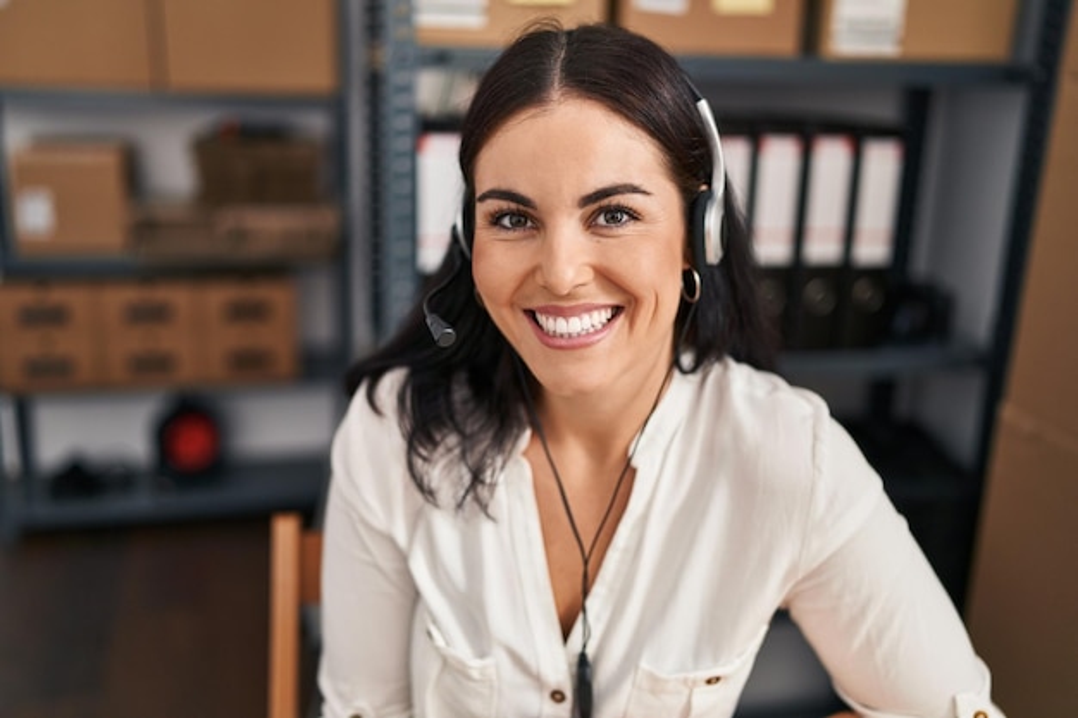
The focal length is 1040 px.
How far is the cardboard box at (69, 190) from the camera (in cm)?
265.6
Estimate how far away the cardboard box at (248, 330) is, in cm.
280.3
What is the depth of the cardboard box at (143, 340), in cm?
274.4
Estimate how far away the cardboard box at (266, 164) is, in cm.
273.2
